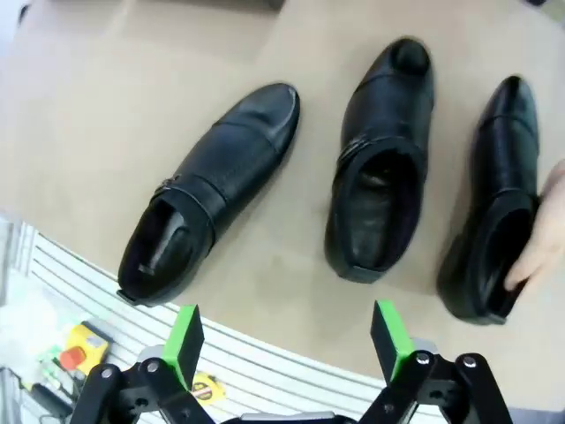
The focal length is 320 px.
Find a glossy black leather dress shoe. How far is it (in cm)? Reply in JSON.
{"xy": [192, 208], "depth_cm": 26.3}
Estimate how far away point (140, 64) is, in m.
0.358
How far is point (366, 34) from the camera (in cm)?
33.3
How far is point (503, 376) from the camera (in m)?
0.330
